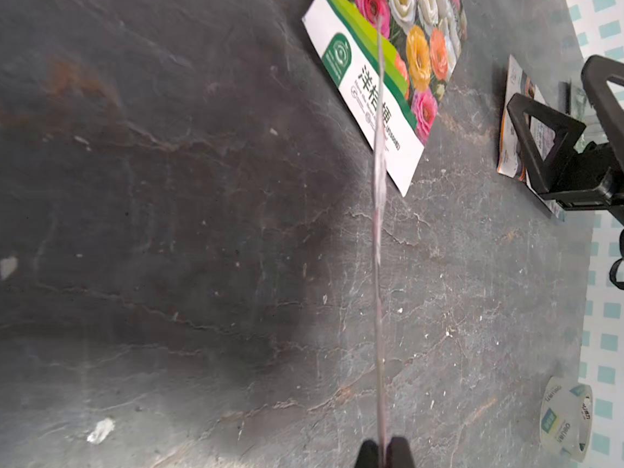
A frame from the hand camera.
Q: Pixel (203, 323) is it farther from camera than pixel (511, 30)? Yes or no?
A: no
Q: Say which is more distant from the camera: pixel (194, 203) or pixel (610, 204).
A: Pixel (610, 204), I'd say.
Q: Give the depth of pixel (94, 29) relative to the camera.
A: Roughly 5.7 inches.
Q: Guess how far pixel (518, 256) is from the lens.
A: The camera is 15.3 inches from pixel (518, 256).
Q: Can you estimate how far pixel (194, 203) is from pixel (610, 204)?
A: Close to 11.2 inches.
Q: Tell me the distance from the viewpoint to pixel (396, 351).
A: Somewhere near 9.5 inches.
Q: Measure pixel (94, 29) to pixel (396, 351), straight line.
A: About 8.5 inches, straight-line.
